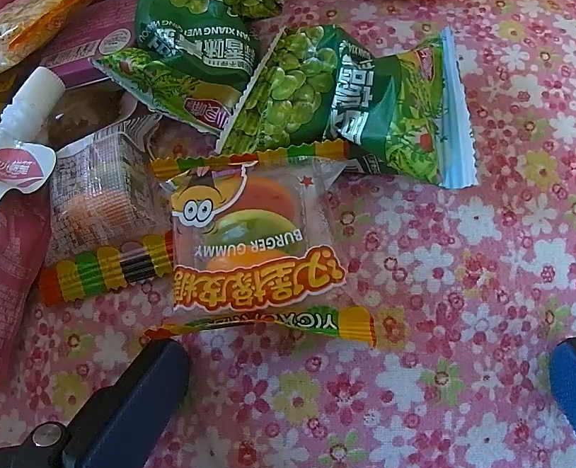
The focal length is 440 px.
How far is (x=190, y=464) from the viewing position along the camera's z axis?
9.9cm

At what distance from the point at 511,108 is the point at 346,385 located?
10.0cm

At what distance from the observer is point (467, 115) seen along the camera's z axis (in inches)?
3.77

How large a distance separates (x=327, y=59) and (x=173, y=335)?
8.5cm

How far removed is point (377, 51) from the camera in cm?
13.9

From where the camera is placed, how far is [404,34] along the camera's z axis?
14.1 cm

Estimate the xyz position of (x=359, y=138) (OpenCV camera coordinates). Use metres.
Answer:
(0.017, -0.023, 0.104)

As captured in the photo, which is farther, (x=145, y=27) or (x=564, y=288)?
(x=145, y=27)

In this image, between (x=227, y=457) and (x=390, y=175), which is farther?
(x=390, y=175)

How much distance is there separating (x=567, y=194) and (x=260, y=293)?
0.093m

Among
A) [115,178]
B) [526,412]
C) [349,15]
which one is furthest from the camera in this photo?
[349,15]

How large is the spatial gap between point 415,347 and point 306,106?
6.7 centimetres

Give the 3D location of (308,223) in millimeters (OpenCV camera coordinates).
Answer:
(5, -2, 98)

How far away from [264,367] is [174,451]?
0.111 feet

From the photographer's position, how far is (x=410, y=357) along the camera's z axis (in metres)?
0.100

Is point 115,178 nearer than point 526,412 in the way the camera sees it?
No

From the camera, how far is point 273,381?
0.104m

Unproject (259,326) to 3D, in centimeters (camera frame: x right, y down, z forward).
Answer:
(-0.8, 2.4, 11.0)

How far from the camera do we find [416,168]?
0.097 m

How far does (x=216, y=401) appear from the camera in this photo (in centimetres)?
10.5

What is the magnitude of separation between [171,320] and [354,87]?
0.256ft

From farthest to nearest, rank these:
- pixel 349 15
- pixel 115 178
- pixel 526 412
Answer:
pixel 349 15
pixel 115 178
pixel 526 412

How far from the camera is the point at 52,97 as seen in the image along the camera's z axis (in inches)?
5.22
